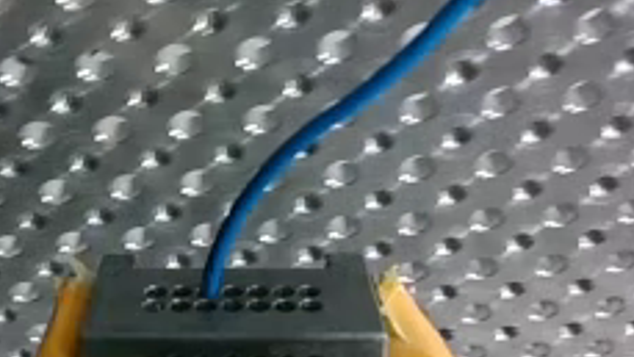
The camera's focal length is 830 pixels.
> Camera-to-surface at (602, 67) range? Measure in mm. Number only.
214
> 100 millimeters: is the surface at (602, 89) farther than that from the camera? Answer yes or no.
yes
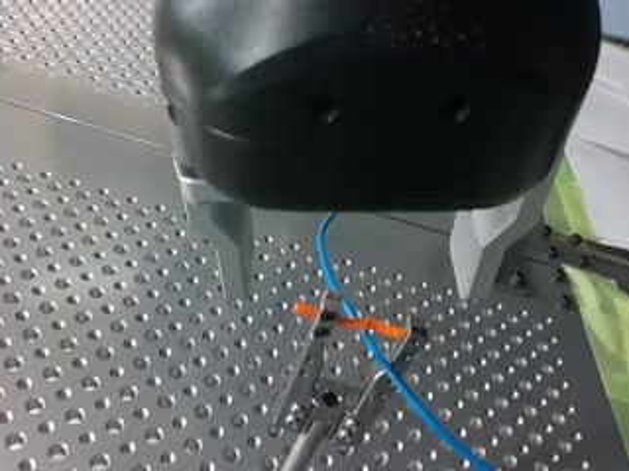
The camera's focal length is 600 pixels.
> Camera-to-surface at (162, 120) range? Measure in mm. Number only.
505
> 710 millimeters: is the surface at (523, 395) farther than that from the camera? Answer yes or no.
no
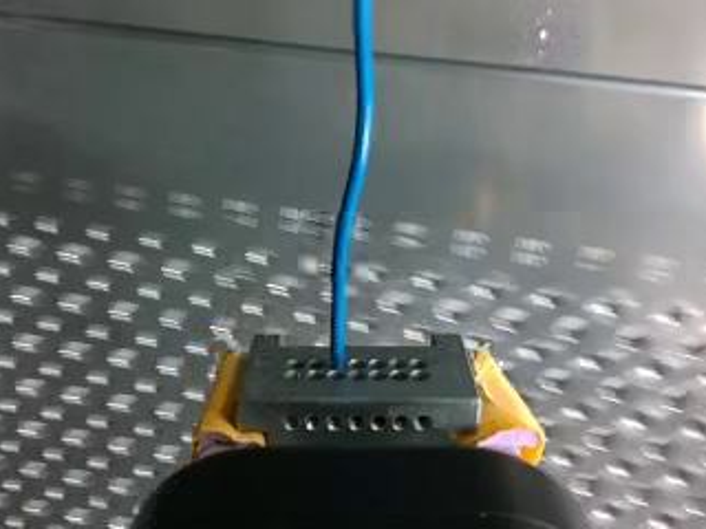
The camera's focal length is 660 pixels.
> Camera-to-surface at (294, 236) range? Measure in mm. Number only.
230
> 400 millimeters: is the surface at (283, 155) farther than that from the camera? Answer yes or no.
no
